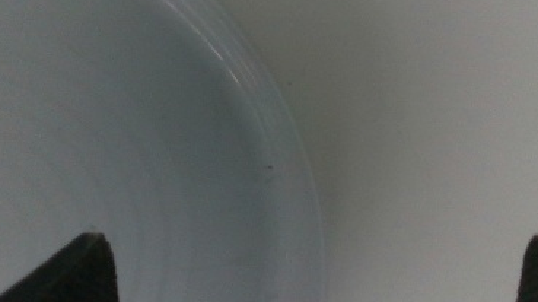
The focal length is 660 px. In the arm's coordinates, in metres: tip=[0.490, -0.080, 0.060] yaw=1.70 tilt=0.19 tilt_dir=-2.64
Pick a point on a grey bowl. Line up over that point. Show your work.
Grey bowl: at (5, 142)
Where the gripper would land: (320, 194)
Error right in the picture ~ -0.084 m
Error up in the picture ~ 0.012 m
Picture right, in the arm's axes = (cos(yaw), sin(yaw)) = (cos(1.70), sin(1.70)) = (-0.129, 0.992)
Picture up, in the arm's axes = (-sin(yaw), cos(yaw)) = (-0.992, -0.129)
Move = error right * picture right + error up * picture up = -0.084 * (-0.129, 0.992) + 0.012 * (-0.992, -0.129) = (-0.001, -0.085) m
New position = tip + move = (0.490, -0.080) + (-0.001, -0.085) = (0.489, -0.165) m
Distance to move = sqrt((-0.001)**2 + (-0.085)**2) = 0.085 m
Already lined up (within 0.02 m)? 0.085 >= 0.02, so no
